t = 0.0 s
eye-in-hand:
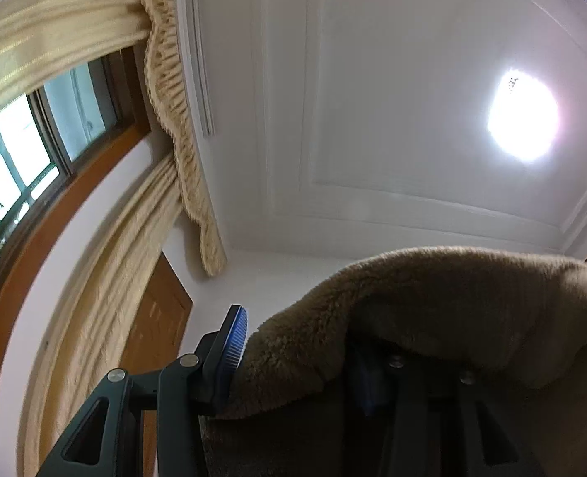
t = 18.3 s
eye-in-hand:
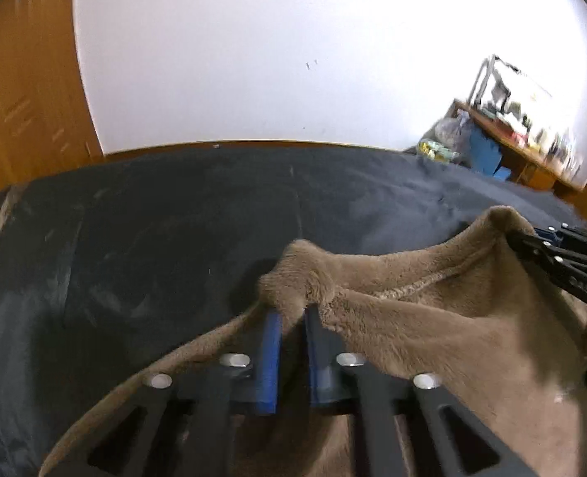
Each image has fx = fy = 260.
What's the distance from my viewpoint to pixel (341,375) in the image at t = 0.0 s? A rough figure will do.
77 mm.

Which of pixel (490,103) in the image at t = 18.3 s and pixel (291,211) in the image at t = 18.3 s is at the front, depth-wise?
That would be pixel (291,211) in the image at t = 18.3 s.

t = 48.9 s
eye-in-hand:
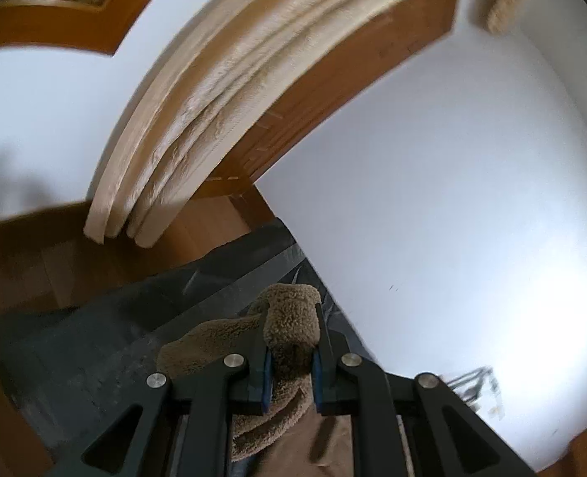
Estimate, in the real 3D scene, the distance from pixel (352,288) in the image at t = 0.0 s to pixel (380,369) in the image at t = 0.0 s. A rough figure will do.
roughly 28 mm

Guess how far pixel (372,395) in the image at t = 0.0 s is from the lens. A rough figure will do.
Maybe 59 mm.

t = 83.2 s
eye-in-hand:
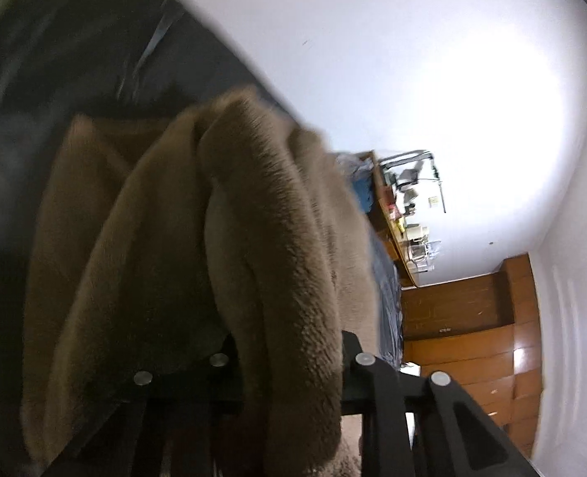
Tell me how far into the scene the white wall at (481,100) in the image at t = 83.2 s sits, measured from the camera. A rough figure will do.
About 1189 mm from the camera.

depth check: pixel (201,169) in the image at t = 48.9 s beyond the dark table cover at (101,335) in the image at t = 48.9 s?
Yes

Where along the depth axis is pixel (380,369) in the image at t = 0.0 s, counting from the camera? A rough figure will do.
The camera is 69 mm from pixel (380,369) in the image at t = 0.0 s.

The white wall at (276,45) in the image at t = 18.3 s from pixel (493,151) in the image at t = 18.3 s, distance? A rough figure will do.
Around 1314 mm, point to point.

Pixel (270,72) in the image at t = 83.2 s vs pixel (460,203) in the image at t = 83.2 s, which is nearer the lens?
Should be pixel (270,72) in the image at t = 83.2 s.

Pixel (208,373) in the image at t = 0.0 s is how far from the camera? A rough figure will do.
About 70 mm.

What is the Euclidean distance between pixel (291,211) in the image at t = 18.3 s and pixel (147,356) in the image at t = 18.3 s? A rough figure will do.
Roughly 126 mm.

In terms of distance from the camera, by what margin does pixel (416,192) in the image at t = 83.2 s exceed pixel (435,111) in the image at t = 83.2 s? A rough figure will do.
By about 718 mm.

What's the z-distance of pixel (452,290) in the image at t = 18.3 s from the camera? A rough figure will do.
Around 144 mm.

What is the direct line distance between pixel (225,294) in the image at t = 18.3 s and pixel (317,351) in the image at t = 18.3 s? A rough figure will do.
The distance is about 65 mm.

